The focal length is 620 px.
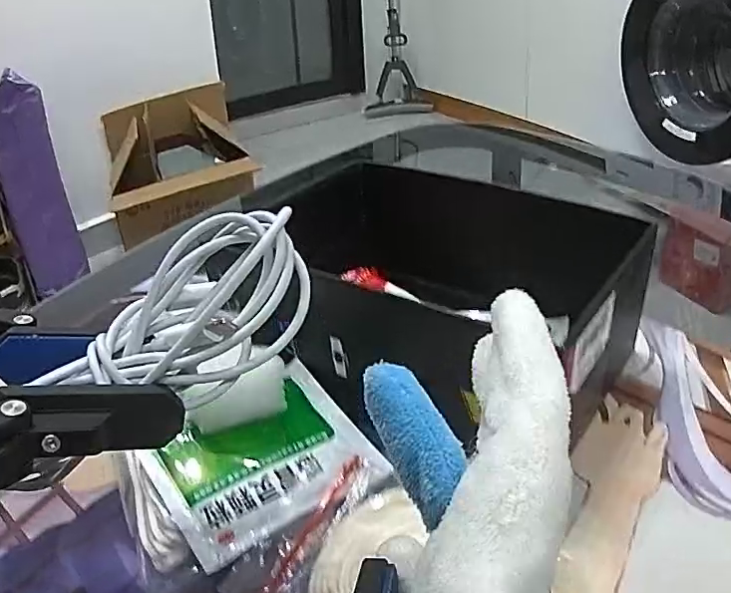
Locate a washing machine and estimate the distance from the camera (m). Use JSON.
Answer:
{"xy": [721, 40], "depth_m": 1.196}

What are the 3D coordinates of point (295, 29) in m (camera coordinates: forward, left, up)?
(2.259, 0.299, 1.068)

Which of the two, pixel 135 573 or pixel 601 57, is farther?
pixel 601 57

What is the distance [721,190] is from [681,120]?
0.886 metres

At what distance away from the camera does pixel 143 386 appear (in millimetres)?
161

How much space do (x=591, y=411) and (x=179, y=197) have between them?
1175 millimetres

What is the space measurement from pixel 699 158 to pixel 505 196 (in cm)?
113.4

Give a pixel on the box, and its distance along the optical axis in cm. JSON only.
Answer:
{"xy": [611, 299], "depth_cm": 21.8}

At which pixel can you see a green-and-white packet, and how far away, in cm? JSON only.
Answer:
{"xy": [262, 478], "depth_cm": 21.9}

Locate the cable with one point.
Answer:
(212, 329)

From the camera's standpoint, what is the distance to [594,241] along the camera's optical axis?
10.98 inches

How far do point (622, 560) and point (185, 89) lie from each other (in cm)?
159.0

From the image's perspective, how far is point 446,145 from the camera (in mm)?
685

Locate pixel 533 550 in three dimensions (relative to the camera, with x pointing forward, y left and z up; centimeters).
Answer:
(7.9, -2.4, -3.6)

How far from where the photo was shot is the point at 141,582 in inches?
8.07

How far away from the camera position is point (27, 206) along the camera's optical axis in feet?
3.894

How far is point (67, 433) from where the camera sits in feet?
0.470

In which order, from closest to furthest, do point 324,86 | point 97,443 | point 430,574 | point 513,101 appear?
point 430,574 < point 97,443 < point 513,101 < point 324,86

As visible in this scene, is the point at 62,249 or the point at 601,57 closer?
the point at 62,249

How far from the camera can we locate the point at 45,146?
45.69 inches

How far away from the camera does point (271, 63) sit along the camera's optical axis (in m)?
2.285
